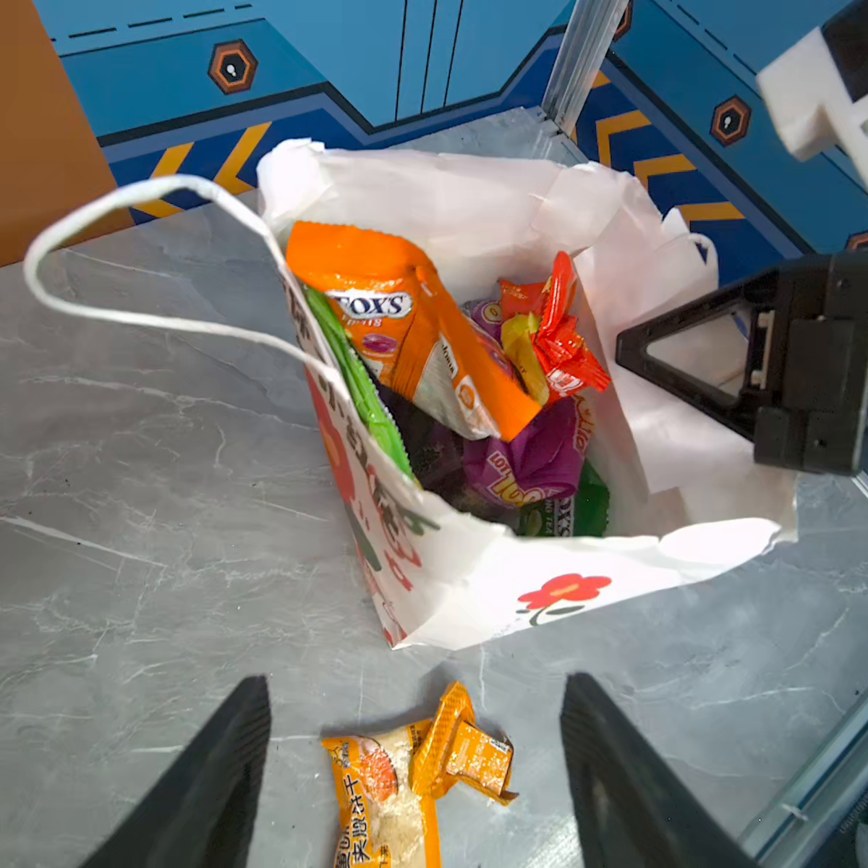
* **required lateral move for the white paper bag at 491,594:** Right.
* **tool tip to the white paper bag at 491,594 along axis:** 3.4 inches.
